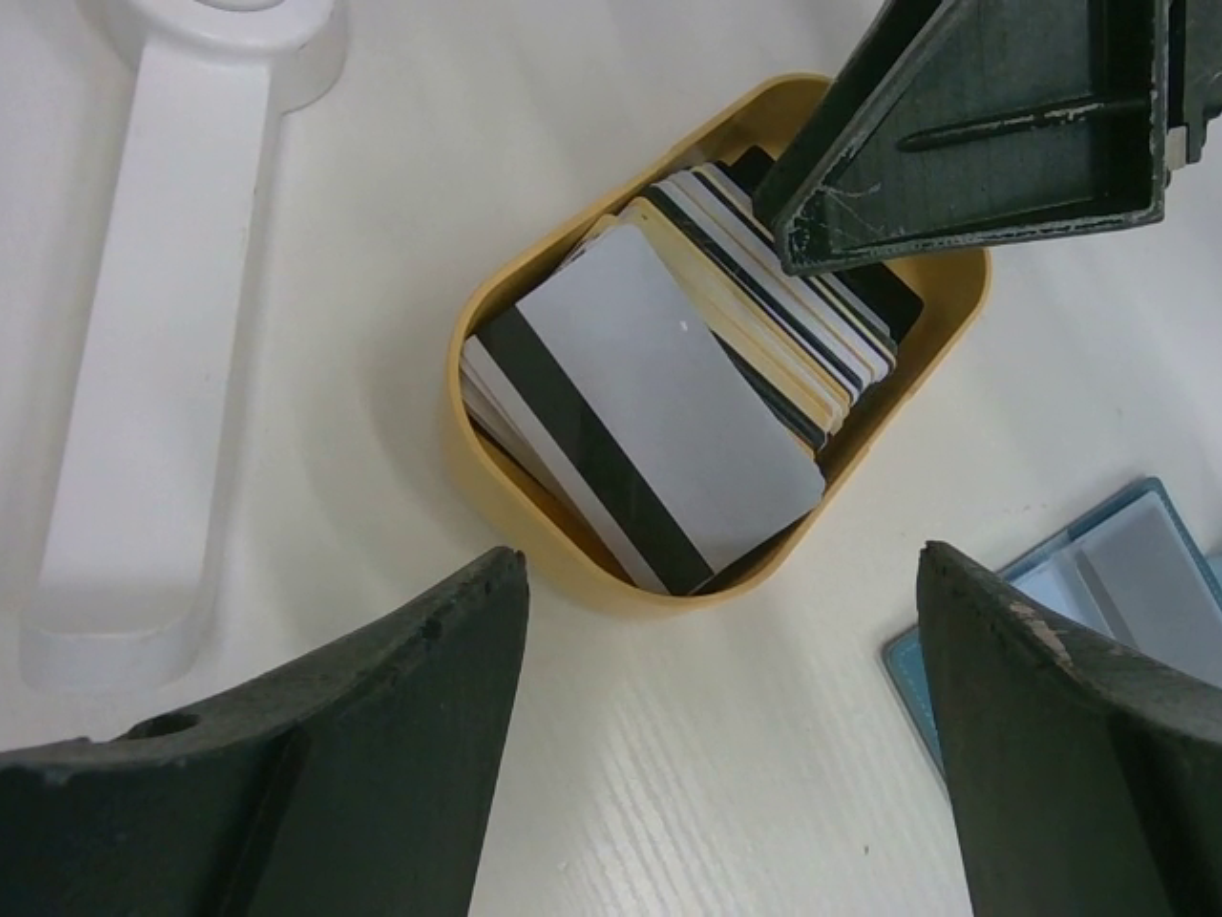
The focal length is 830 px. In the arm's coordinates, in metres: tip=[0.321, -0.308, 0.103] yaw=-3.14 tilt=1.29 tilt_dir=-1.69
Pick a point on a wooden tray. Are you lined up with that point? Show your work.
Wooden tray: at (541, 526)
Spot straight below the gripper: (592, 644)
Offset right in the picture ≈ -0.024 m
Offset up in the picture ≈ 0.018 m
Picture right, in the arm's axes = (cos(yaw), sin(yaw)) = (cos(-3.14), sin(-3.14)) = (-1.000, -0.002)
Picture up, in the arm's axes = (-sin(yaw), cos(yaw)) = (0.002, -1.000)
Move = offset right × picture right + offset up × picture up = -0.024 × (-1.000, -0.002) + 0.018 × (0.002, -1.000) = (0.024, -0.018) m
Goal = tip + move = (0.321, -0.308) + (0.024, -0.018) = (0.345, -0.326) m
Length of the move = √(0.024² + (-0.018)²) = 0.030 m
Lined up (within 0.02 m)? 0.030 ≥ 0.02, so no
